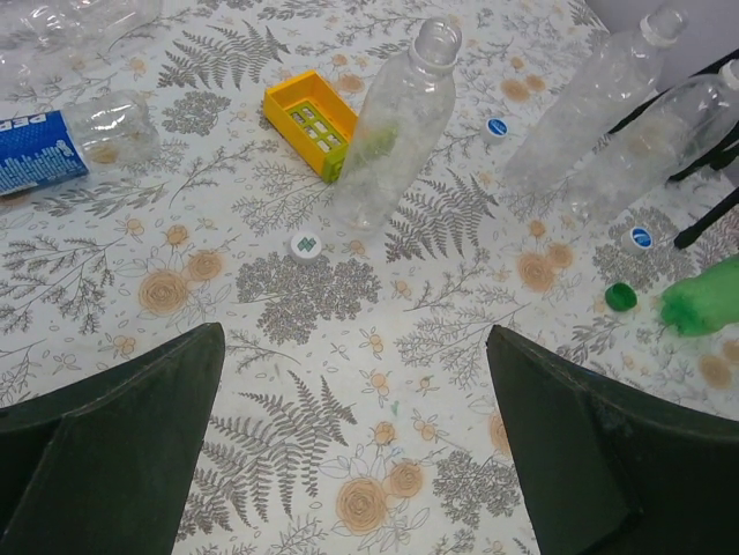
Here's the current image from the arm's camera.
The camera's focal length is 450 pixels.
For a vector drawn from the bottle at (409,103) to the blue label at (39,155) in image coordinates, does its horizontal component point right or left?
left
To push the blue label at (39,155) away from the gripper, which side of it should your hand go on, left or right, as seen from the camera?
right
To shift a digital zoom from framing the bottle at (409,103) to framing the small green cap at (619,295), which horizontal direction must the view pan in the image, left or right?
right
Approaching the small green cap at (619,295) to sweep it apart from the white cap at (304,248): come at it from the right or left, in camera terms?
left
